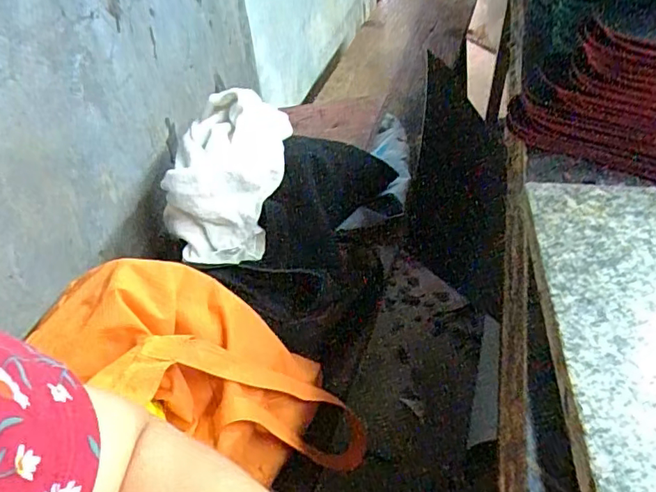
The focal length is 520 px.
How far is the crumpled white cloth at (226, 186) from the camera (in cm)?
66.6
